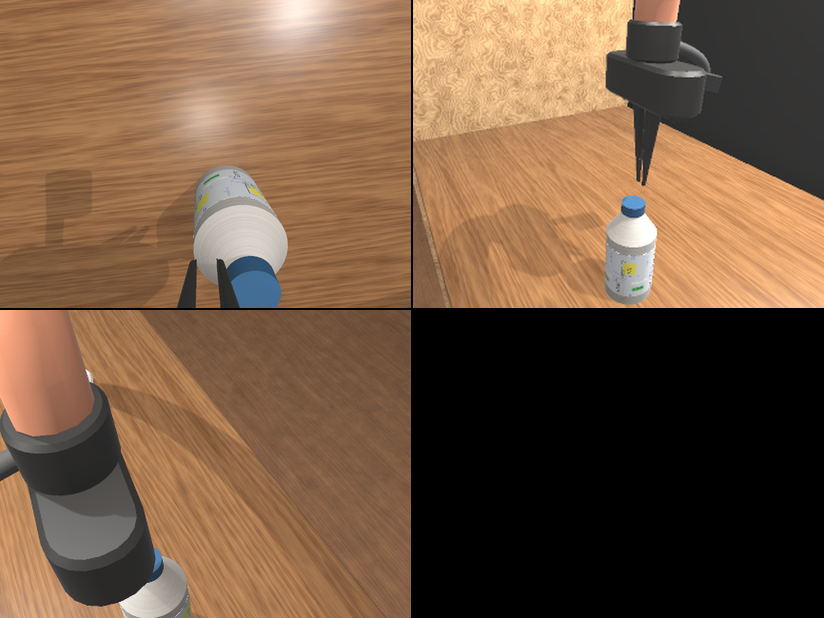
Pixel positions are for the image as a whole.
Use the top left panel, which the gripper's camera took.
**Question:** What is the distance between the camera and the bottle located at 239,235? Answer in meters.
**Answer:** Around 0.165 meters.

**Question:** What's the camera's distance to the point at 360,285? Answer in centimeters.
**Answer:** Around 31.3 centimeters.

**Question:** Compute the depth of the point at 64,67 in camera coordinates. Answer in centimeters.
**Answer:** Around 24.9 centimeters.

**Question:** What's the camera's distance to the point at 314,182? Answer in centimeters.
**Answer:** Around 28.3 centimeters.

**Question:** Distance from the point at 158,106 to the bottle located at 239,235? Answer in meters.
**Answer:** Around 0.151 meters.

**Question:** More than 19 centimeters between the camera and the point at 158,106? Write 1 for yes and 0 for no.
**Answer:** 1

